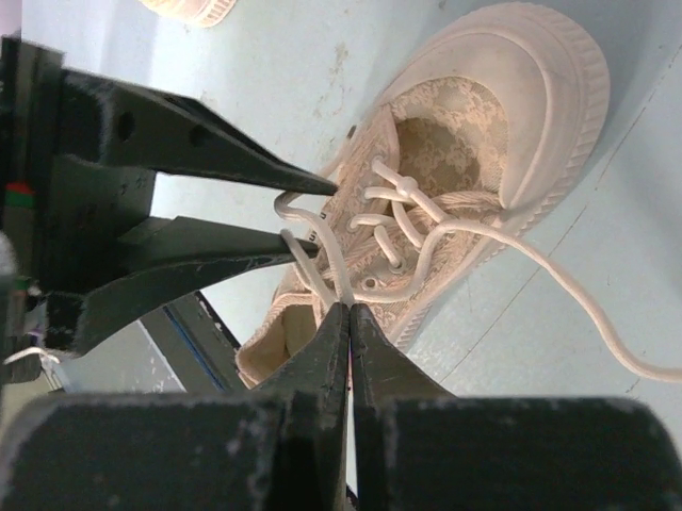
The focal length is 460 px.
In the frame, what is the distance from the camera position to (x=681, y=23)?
173 millimetres

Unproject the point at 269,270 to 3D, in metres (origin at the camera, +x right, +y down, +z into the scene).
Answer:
(-0.058, 0.013, 0.375)

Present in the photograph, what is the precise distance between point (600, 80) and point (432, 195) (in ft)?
0.27

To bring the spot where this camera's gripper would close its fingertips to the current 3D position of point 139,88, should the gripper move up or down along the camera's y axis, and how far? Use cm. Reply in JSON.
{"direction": "up", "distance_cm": 6.6}

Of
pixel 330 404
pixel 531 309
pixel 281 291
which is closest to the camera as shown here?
pixel 330 404

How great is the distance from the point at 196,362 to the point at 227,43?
0.31m

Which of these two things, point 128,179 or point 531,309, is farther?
point 531,309

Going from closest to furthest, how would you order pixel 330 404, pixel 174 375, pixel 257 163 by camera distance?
pixel 330 404 → pixel 257 163 → pixel 174 375

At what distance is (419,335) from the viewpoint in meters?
0.29

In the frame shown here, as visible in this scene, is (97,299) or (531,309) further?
(531,309)

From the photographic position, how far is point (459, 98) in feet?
0.62

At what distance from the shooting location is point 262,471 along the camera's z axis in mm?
33

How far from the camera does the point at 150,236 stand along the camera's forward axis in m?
0.18

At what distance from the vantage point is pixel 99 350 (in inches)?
26.33

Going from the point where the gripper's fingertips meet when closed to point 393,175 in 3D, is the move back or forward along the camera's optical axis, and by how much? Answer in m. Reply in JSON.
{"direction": "forward", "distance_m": 0.059}

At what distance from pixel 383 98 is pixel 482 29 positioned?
5.4 cm

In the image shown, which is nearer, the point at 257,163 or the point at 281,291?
the point at 257,163

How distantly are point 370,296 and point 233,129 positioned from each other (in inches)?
3.86

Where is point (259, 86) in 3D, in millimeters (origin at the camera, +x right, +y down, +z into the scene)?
(-59, -123, 335)

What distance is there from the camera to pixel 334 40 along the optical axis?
28.3cm

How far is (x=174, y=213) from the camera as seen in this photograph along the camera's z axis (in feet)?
1.48

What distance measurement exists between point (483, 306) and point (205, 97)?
0.28 m

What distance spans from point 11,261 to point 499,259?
217mm

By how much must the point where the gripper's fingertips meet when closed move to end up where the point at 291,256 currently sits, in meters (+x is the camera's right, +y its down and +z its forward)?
(-0.025, -0.018, 0.060)

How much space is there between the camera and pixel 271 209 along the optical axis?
356mm

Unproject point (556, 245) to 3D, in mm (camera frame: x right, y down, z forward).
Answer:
(106, -5, 222)

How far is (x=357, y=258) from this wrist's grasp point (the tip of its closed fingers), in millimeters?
75
